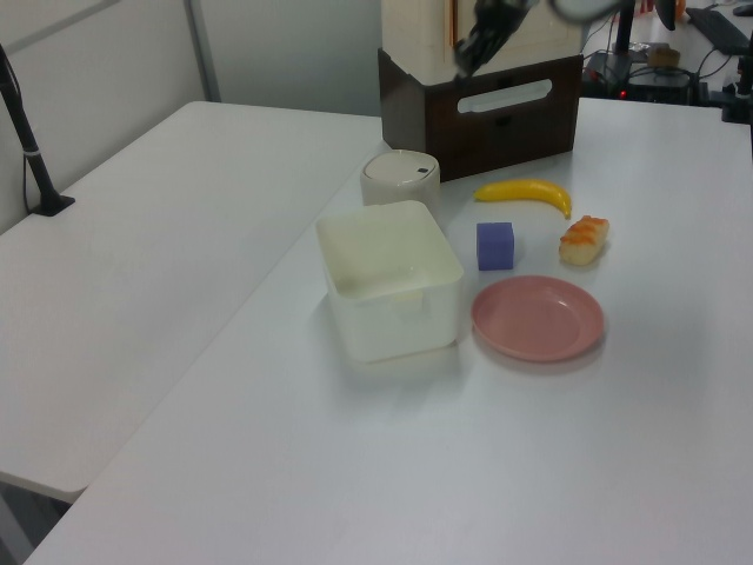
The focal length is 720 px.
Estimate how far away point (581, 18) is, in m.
0.901
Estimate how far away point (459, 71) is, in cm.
115.2
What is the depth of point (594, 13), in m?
0.891
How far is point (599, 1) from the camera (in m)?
0.875
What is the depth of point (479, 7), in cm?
105.5
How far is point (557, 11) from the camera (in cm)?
91.5
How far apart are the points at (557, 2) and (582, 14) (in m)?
0.035
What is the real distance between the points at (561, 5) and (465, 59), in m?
0.211
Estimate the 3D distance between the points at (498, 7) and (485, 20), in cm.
2.9
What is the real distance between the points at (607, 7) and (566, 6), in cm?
4.9
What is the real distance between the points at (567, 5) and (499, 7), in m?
0.160
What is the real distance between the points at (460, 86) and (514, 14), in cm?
16.4
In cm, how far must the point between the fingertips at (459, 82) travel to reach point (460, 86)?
1.1
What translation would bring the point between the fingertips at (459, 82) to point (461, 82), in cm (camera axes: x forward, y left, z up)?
-1.4, -0.2, -0.4
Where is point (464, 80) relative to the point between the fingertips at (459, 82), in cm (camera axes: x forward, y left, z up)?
-1.7, -0.6, -0.1
